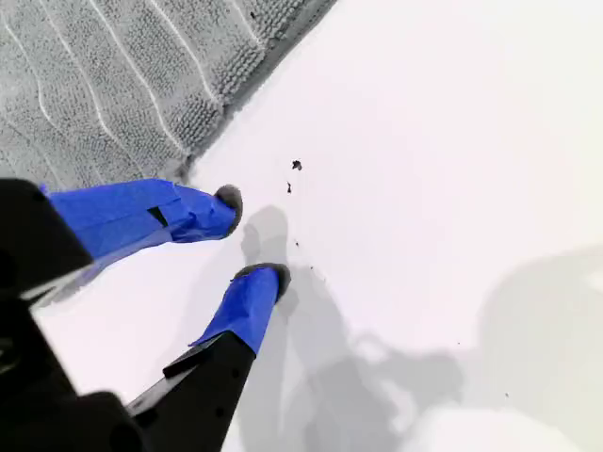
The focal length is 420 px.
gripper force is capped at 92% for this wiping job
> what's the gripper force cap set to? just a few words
capped at 92%
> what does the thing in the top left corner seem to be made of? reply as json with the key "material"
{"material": "terry cloth"}
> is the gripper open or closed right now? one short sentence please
the gripper is open.
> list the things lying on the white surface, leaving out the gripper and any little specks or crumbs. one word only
towel
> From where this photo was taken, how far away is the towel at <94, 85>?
19.2cm.
